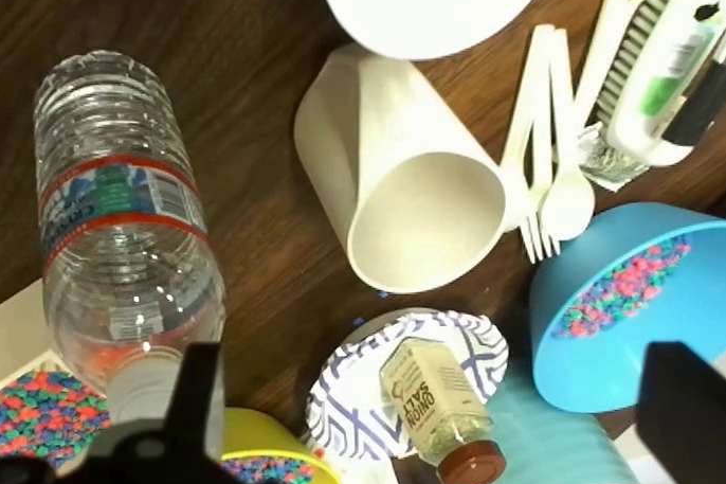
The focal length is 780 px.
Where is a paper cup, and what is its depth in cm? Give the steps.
Location: (414, 183)
Opposite edges: (343, 47), (455, 279)
Span in the image = sqrt((455 - 343)^2 + (279 - 47)^2) = 258 px
Real span ≈ 12.7 cm
Distance from the camera = focal length * real span / span in the image = 780 * 12.7 / 258 = 38.4 cm
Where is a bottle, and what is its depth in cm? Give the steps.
Location: (131, 270)
Opposite edges: (44, 257), (202, 213)
Span in the image = sqrt((202 - 44)^2 + (257 - 213)^2) = 164 px
Real span ≈ 5.8 cm
Distance from the camera = focal length * real span / span in the image = 780 * 5.8 / 164 = 27.6 cm
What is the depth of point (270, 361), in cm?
55.0
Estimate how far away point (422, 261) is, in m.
0.394
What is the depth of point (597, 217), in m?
0.530
